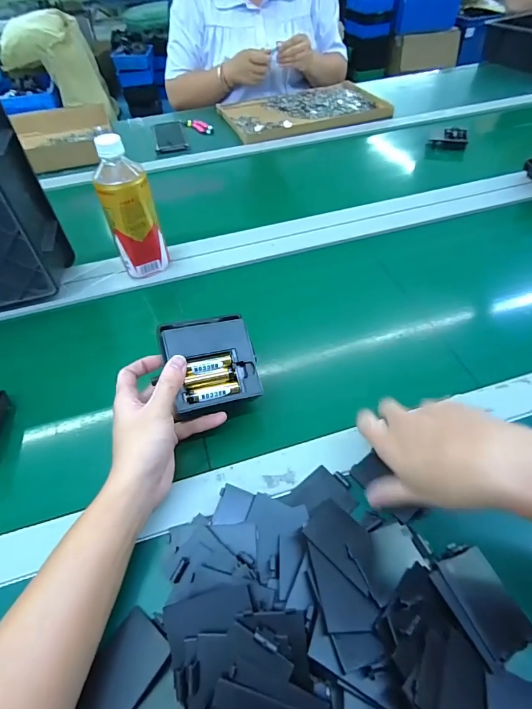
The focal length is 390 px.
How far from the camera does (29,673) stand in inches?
9.15

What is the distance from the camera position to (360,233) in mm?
631

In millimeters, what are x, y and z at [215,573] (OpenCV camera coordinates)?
(-38, 161, 292)

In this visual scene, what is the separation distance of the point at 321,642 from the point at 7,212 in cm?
50.3

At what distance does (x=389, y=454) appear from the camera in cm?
30.1

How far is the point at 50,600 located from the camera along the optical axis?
0.830ft

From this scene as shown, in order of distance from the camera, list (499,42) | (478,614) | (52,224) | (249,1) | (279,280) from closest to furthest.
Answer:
(478,614) < (52,224) < (279,280) < (249,1) < (499,42)

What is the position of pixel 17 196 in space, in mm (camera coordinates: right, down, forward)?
(-294, -187, 442)

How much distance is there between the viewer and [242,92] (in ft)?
3.504

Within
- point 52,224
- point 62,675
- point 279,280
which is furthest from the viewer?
point 279,280

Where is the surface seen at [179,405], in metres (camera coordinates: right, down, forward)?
(-0.081, 0.047, 0.361)

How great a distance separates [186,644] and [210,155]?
2.825ft

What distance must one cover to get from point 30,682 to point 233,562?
0.136m

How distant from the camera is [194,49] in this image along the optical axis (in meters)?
1.047

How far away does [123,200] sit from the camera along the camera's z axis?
0.468m

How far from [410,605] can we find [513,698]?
0.265ft

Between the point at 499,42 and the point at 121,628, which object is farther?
the point at 499,42

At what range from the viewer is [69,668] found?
0.822 ft

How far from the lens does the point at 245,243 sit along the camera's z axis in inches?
23.90

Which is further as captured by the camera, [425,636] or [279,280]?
[279,280]

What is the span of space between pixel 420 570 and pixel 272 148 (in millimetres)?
832

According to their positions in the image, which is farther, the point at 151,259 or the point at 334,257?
the point at 334,257

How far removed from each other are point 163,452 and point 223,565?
0.323ft
